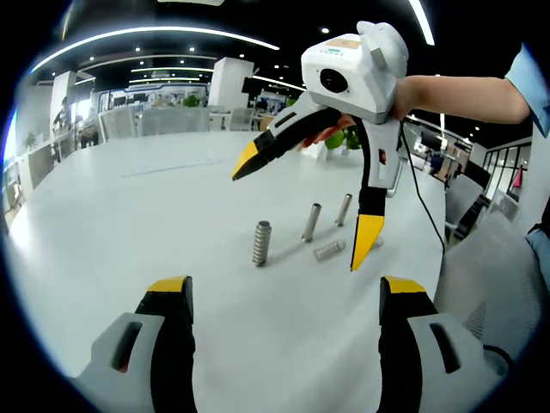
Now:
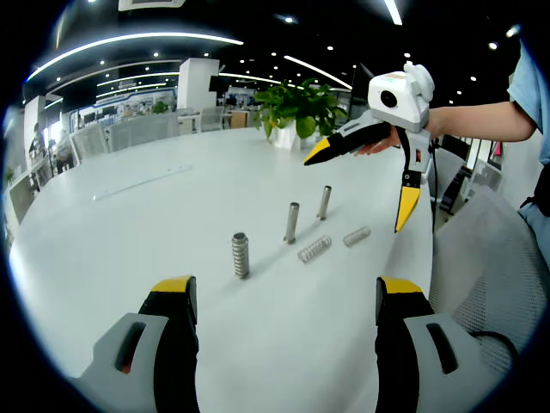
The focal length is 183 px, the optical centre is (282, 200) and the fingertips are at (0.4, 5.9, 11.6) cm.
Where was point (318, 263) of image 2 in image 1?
[331, 263]
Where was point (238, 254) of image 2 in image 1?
[260, 241]
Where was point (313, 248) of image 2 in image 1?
[328, 248]
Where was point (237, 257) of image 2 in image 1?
[258, 244]
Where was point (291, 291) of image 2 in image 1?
[303, 284]
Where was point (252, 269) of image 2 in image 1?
[268, 259]
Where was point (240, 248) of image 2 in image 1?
[263, 235]
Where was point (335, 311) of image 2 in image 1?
[342, 309]
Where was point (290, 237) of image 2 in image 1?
[308, 236]
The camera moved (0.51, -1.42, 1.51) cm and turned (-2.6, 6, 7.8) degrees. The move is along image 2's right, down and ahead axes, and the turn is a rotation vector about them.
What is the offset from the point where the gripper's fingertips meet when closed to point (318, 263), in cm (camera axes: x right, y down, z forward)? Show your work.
Match in image 1: (331, 263)
Lens distortion: small
Corrected for the turn = (331, 263) rotated by (2.6, -6, -7.8) degrees = (318, 247)
Parallax in y = 247 - 263 = -16 px
Pixels from centre = 247 - 200 = 47 px
Depth = (focal length * move down - pixels from centre * move ahead) / parallax = (183 * (-1.42) - 47 * 1.51) / (-16) = (-259.86 - 70.97) / (-16) = -330.83 / (-16) = 20.7 cm
Right of the camera ~ 4.3 cm
Down from the camera ~ 7.5 cm
Offset = (right, down, depth) - fingertips = (4.3, 7.5, 20.7) - (0.4, 5.9, 11.6) = (3.9, 1.6, 9.1) cm
Between the fingers? no
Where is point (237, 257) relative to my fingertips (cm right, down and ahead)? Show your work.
Match in image 1: (258, 244)
Lens distortion: too large to triangulate
Depth ~ 16.5 cm
Right of the camera ~ -4.3 cm
Down from the camera ~ 5.5 cm
Offset = (right, down, depth) - fingertips = (-4.3, 5.5, 16.5) - (0.4, 5.9, 11.6) = (-4.7, -0.4, 4.9) cm
Between the fingers? no
